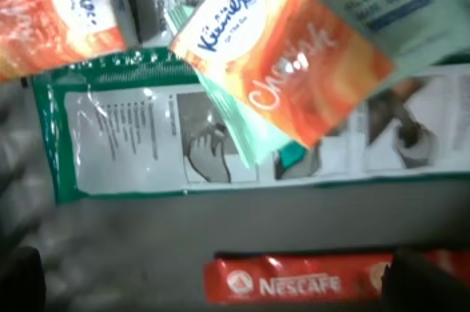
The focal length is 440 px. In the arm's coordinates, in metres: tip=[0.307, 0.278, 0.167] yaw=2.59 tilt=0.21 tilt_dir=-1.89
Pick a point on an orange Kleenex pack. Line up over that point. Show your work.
Orange Kleenex pack: at (265, 40)
Spot straight below the gripper: (221, 121)
Gap right in the picture ≈ 0.016 m
Gap up in the picture ≈ 0.044 m
Picture right, in the arm's axes = (cos(yaw), sin(yaw)) = (cos(2.59), sin(2.59)) = (-0.852, 0.524)
Picture up, in the arm's axes = (-sin(yaw), cos(yaw)) = (-0.524, -0.852)
Move = gap right × picture right + gap up × picture up = 0.016 × (-0.852, 0.524) + 0.044 × (-0.524, -0.852) = (-0.037, -0.029) m
Target = tip + move = (0.307, 0.278) + (-0.037, -0.029) = (0.270, 0.249) m
Length of the move = √((-0.037)² + (-0.029)²) = 0.047 m
Lined up already (within 0.02 m)? 0.047 ≥ 0.02, so no
